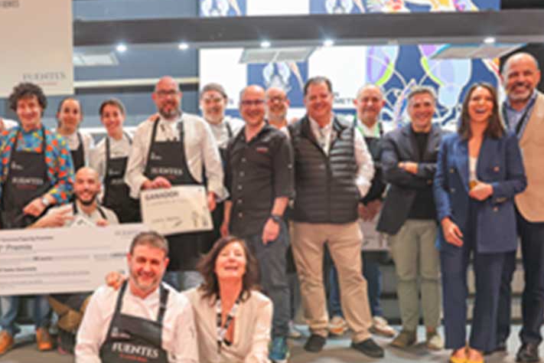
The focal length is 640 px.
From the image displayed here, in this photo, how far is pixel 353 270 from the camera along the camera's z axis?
12.0 feet

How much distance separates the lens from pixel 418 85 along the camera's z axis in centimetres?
816

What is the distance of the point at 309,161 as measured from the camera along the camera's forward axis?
360cm

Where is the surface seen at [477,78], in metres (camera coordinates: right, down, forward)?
(2.25, -1.13, 8.20)

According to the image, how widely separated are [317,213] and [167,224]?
2.72 feet

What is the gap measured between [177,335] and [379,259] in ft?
7.05

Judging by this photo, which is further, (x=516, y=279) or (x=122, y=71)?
(x=122, y=71)

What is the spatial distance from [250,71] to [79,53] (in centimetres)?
369

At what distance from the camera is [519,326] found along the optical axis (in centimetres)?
462

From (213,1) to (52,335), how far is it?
17.1 feet

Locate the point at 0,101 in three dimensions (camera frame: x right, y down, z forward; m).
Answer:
(-3.20, -0.97, 7.23)

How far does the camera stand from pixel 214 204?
355cm

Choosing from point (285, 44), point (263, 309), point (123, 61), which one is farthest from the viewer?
point (123, 61)

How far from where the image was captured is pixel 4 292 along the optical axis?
2.99 meters

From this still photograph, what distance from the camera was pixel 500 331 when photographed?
3.62 meters

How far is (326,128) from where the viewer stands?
12.1ft

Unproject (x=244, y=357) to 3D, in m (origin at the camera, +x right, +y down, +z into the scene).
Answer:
(-0.11, 0.71, 2.57)

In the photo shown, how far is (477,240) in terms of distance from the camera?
3392 millimetres

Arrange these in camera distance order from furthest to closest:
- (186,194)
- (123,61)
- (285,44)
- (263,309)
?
(123,61)
(285,44)
(186,194)
(263,309)

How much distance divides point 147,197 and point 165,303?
93 centimetres

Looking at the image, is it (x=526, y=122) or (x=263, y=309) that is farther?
(x=526, y=122)

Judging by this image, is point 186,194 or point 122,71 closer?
point 186,194

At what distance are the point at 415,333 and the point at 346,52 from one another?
4720mm
